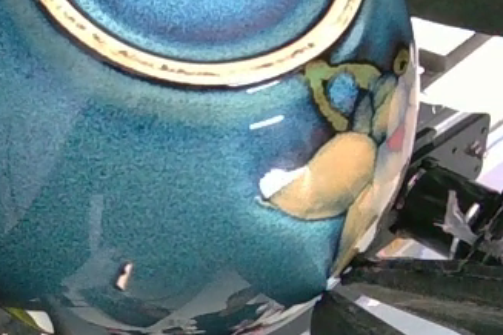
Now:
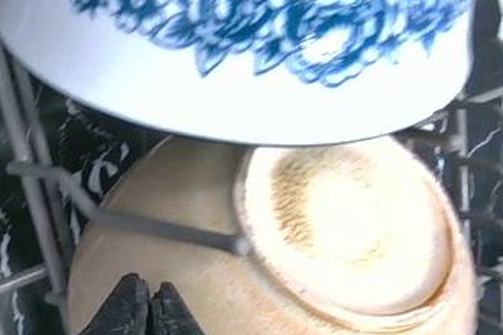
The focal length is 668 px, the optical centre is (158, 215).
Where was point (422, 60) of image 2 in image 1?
out of view
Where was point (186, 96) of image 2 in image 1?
out of view
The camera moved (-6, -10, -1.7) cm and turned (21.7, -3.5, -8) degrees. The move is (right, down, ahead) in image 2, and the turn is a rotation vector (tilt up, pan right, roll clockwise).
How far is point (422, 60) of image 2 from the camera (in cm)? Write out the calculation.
In image 1: out of view, so can't triangulate
Estimated depth ~ 12.1 cm
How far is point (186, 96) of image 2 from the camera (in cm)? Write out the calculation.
In image 1: out of view, so can't triangulate
Estimated depth ~ 11.7 cm
